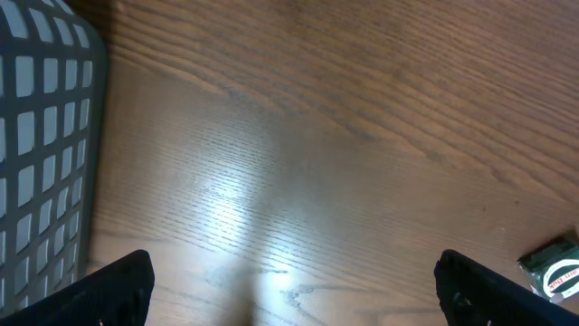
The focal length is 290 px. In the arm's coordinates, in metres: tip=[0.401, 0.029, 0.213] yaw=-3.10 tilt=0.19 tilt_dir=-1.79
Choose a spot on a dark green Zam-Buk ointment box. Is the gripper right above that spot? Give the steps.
Dark green Zam-Buk ointment box: pixel (549, 265)
Going straight down, the gripper lands at: (280, 138)
Offset right in the picture: about 0.315 m
Offset up in the picture: about -0.146 m
Picture right, in the arm's axes = (cos(yaw), sin(yaw)) = (cos(-3.10), sin(-3.10)) = (-0.999, -0.042)
Picture up, in the arm's axes = (-sin(yaw), cos(yaw)) = (0.042, -0.999)
Move = offset right * picture right + offset up * picture up = 0.315 * (-0.999, -0.042) + (-0.146) * (0.042, -0.999) = (-0.321, 0.133) m
Goal = tip + move = (0.401, 0.029) + (-0.321, 0.133) = (0.080, 0.162) m
Distance to move = sqrt((-0.321)^2 + 0.133^2) = 0.347 m
Lined up (within 0.02 m)? 0.347 >= 0.02, so no
